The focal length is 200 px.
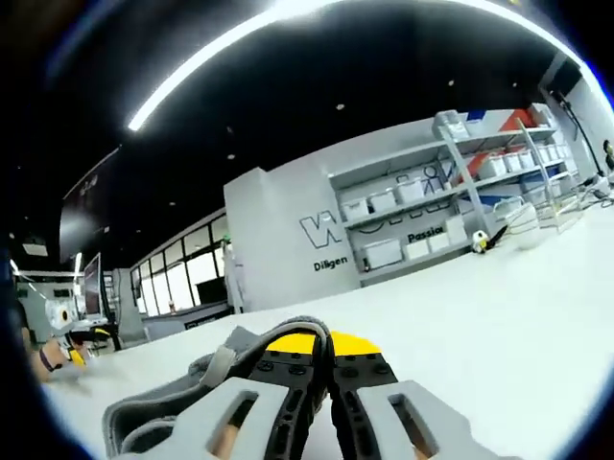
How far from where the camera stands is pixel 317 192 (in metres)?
2.79

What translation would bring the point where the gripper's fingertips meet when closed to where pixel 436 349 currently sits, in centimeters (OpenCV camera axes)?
(14.0, 8.7, 7.9)

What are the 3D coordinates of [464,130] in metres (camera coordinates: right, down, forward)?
(1.761, -1.330, 1.737)

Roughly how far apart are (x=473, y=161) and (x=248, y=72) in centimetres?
302.2

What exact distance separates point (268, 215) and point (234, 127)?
1303mm

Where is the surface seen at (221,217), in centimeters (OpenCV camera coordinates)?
(-203.1, -47.8, 384.2)

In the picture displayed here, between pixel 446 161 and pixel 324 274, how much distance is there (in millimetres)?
2344

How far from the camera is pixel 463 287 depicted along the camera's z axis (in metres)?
0.39

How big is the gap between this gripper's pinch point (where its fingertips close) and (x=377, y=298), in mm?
551

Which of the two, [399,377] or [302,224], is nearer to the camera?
[399,377]

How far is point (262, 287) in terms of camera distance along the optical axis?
2790mm

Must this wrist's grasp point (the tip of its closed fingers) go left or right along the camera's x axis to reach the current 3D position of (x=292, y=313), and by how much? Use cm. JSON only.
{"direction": "left", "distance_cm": 12.2}

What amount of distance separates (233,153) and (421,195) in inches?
95.06

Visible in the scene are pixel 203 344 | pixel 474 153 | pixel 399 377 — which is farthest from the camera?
pixel 474 153

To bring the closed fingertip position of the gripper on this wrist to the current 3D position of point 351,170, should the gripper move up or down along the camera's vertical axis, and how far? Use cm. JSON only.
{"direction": "up", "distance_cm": 81.1}

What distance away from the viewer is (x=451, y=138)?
1795 mm

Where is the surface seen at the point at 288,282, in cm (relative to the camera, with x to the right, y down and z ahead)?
(-43.9, 59.1, 279.8)

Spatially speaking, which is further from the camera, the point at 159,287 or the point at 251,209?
the point at 159,287

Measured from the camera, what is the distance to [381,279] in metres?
2.41

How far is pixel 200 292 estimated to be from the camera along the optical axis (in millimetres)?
3759

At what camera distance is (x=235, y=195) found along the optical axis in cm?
293.9

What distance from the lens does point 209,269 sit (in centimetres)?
385.0

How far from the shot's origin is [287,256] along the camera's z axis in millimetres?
2828

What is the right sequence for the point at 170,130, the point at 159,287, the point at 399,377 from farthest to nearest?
the point at 159,287, the point at 170,130, the point at 399,377

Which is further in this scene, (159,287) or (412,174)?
(159,287)

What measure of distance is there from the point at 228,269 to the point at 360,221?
5.991ft

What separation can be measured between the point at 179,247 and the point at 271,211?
122.06 inches
